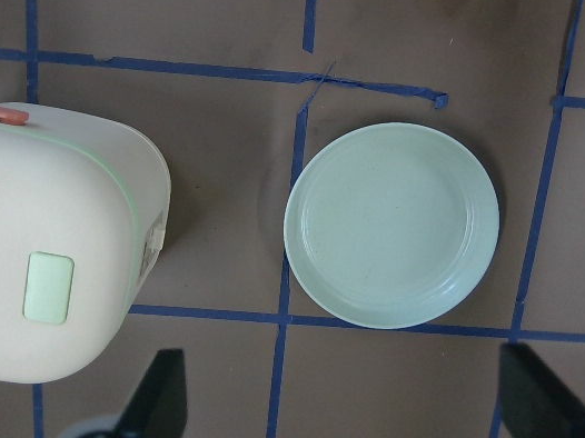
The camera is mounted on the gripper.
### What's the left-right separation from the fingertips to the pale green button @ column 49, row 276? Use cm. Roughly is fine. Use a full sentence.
The side offset from the fingertips to the pale green button @ column 49, row 276 works out to 16 centimetres to the left.

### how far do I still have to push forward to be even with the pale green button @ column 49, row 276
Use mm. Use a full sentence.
To be level with the pale green button @ column 49, row 276, the gripper must still advance 148 millimetres.

